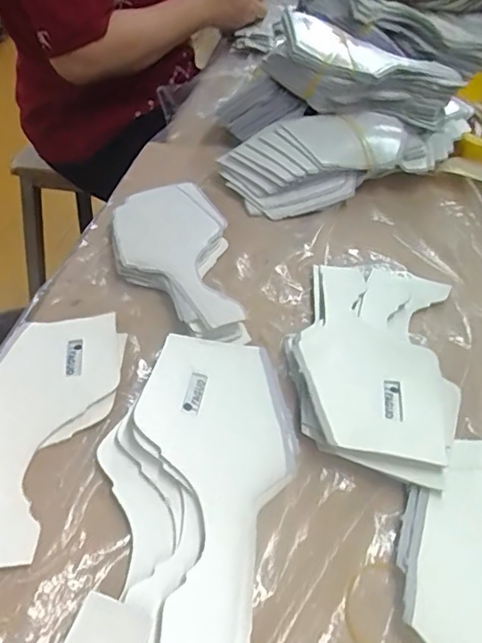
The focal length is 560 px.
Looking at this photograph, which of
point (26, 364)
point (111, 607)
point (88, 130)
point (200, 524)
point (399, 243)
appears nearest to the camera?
point (111, 607)

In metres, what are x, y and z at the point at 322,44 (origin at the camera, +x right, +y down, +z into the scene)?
(0.088, -0.298, 0.598)

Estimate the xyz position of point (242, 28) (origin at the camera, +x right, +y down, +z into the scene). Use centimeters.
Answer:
(0.3, -46.4, 87.7)

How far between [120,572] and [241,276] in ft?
0.852

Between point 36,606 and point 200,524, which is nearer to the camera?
point 36,606

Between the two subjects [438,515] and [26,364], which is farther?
[26,364]

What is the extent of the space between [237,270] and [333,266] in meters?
0.084

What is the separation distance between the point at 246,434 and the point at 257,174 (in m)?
0.296

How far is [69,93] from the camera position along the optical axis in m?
0.815

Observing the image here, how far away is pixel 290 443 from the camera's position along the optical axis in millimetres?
353

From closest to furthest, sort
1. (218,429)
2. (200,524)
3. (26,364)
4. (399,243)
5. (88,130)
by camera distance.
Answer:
(200,524), (218,429), (26,364), (399,243), (88,130)

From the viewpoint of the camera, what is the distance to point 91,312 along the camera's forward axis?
442 mm

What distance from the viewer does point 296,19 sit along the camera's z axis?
600mm

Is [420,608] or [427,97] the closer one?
[420,608]

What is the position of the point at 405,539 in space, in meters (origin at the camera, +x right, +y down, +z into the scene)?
(0.090, 0.119, 0.311)

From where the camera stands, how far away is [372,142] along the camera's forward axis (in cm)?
57.8

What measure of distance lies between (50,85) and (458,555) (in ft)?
2.687

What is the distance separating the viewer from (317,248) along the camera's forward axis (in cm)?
52.2

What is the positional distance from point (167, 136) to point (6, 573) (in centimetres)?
50.0

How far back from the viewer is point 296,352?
1.327ft

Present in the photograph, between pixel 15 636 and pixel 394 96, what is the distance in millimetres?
552

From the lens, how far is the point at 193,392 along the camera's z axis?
0.370m

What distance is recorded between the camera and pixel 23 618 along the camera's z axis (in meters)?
0.277
